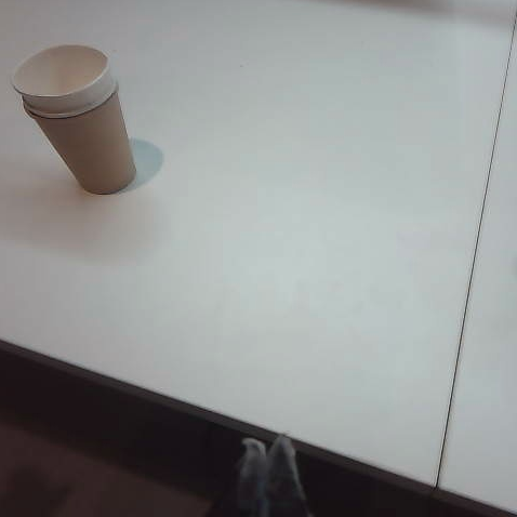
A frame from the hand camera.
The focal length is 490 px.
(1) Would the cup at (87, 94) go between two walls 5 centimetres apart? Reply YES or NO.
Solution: NO
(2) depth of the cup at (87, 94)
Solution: The camera is 38.0 centimetres from the cup at (87, 94).
